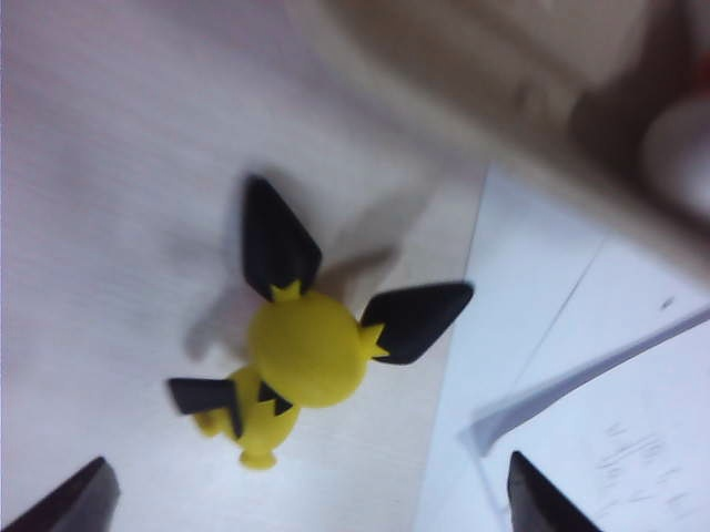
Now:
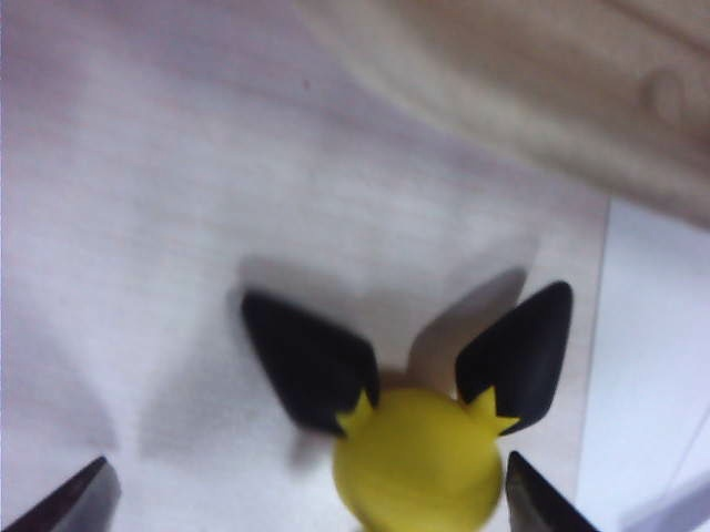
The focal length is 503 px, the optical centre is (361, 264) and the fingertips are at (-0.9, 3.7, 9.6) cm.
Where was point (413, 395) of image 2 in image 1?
[329, 301]
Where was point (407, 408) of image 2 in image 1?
[321, 307]
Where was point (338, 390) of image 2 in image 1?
[285, 272]
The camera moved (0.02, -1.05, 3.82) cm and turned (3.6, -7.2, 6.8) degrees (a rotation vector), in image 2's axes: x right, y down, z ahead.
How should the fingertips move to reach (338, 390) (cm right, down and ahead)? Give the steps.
In image 1: (285, 272)
Lens distortion: small
Without the rotation = (285, 272) rotated by (-3.6, 7.2, -6.8) degrees = (352, 309)
Parallax in y = 309 - 390 = -81 px
Pixels from centre = 309 - 264 = 45 px
Depth = (focal length * move down - pixels from centre * move ahead) / parallax = (503 * (-1.05) - 45 * 3.82) / (-81) = (-528.15 - 171.9) / (-81) = -700.05 / (-81) = 8.6 cm
Right of the camera = (x - centre x) * depth / focal length = (338 - 361) * 8.6 / 503 = -0.4 cm
Down from the camera = (y - centre y) * depth / focal length = (390 - 264) * 8.6 / 503 = 2.2 cm
From the fingertips = (right, down, depth) - fingertips = (-0.4, 2.2, 8.6) - (-0.9, 3.7, 9.6) = (0.5, -1.5, -1.0) cm
Between the fingers? no
